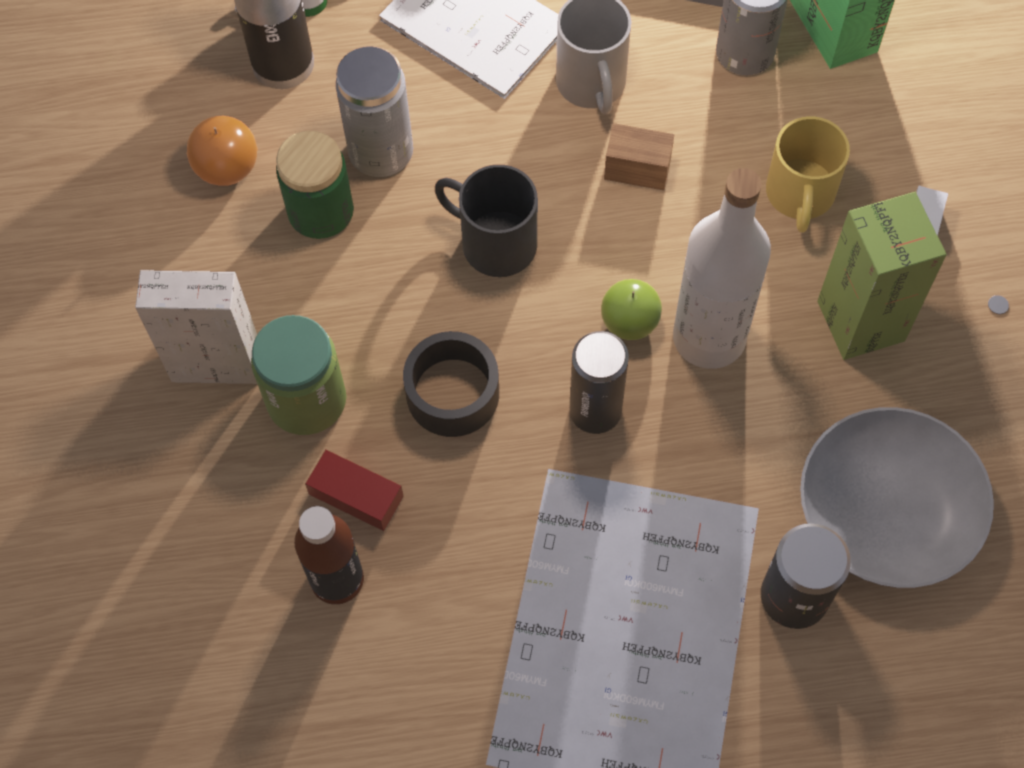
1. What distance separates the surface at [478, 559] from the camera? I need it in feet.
5.2 ft
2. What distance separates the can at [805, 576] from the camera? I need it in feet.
4.8 ft
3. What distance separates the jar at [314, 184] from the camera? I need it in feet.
5.4 ft
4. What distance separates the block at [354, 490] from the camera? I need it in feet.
5.2 ft
